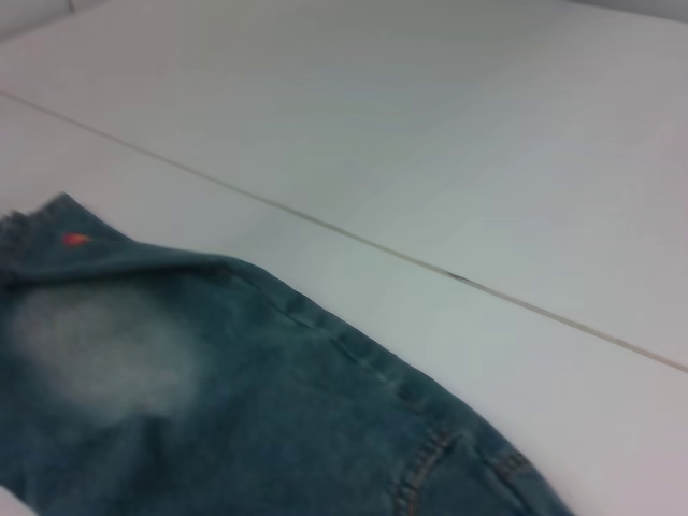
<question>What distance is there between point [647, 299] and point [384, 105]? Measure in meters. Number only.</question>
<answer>0.348</answer>
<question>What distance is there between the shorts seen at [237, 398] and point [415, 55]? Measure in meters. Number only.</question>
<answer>0.534</answer>
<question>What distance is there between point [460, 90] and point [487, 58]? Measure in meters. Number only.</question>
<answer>0.092</answer>
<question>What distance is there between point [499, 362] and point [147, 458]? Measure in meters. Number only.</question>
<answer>0.215</answer>
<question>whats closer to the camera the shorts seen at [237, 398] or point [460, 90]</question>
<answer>shorts seen at [237, 398]</answer>
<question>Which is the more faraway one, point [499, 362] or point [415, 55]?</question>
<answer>point [415, 55]</answer>
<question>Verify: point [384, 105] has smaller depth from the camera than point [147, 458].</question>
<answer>No</answer>
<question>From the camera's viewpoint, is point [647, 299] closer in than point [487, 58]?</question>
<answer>Yes</answer>
